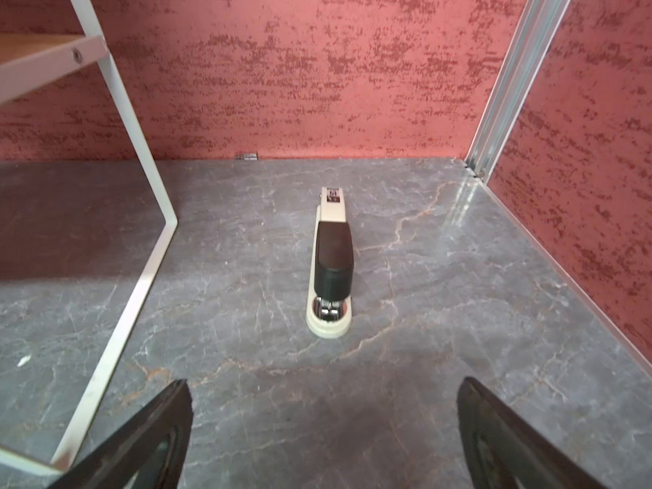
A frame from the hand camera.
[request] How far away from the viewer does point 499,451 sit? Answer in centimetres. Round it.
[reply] 7 cm.
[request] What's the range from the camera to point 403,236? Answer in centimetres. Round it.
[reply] 30 cm.
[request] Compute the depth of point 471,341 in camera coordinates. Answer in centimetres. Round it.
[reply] 22 cm.
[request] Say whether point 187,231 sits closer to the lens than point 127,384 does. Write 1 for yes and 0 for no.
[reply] 0
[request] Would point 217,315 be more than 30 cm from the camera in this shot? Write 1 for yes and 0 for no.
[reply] 0
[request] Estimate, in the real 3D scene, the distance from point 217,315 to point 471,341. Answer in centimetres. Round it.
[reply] 20 cm.
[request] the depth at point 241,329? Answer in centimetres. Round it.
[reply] 22 cm.
